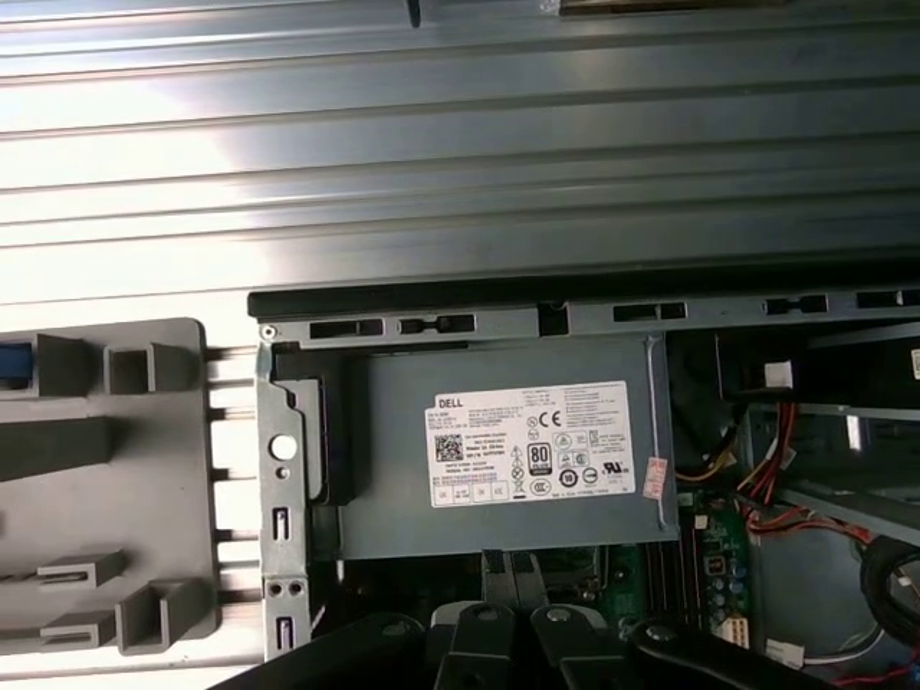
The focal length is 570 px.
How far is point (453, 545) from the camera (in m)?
0.214
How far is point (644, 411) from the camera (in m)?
0.217
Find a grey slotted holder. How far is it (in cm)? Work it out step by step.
Pixel: (117, 490)
Opposite edges: (110, 324), (110, 644)
Apparent size = 644 - 324 = 320 px
Actual size ≈ 20.1 cm
Depth = focal length · actual size / apparent size = 570 · 20.1 / 320 = 35.8 cm
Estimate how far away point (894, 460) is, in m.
0.364
